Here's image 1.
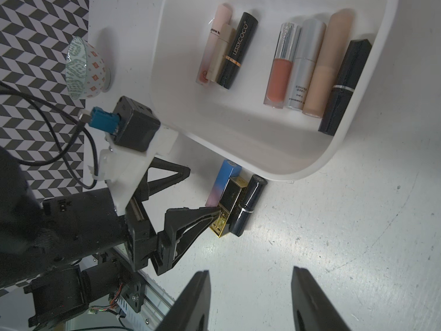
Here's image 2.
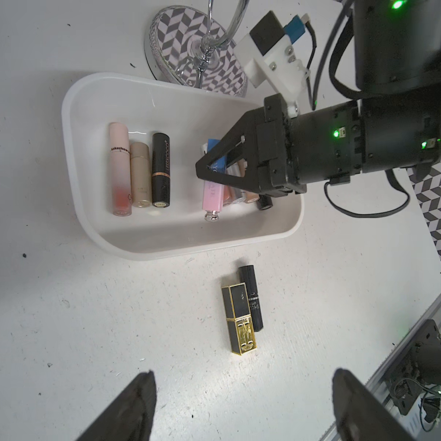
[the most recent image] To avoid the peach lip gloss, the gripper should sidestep right.
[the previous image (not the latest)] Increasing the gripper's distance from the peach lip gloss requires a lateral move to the left.
